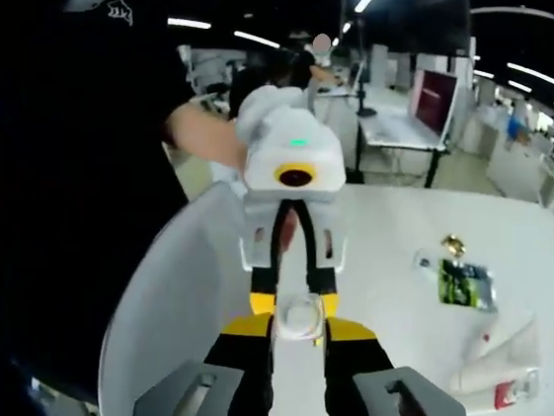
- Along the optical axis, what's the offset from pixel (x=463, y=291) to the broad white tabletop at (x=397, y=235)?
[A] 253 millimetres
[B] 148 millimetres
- B
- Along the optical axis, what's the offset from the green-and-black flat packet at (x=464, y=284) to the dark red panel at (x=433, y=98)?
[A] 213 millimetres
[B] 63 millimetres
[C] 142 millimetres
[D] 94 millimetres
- A
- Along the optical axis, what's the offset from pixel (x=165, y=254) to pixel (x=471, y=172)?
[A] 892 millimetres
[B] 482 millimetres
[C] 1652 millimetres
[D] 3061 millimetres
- C
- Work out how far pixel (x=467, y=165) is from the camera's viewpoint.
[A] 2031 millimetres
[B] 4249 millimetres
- A
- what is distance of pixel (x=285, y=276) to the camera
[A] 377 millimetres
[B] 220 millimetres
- A
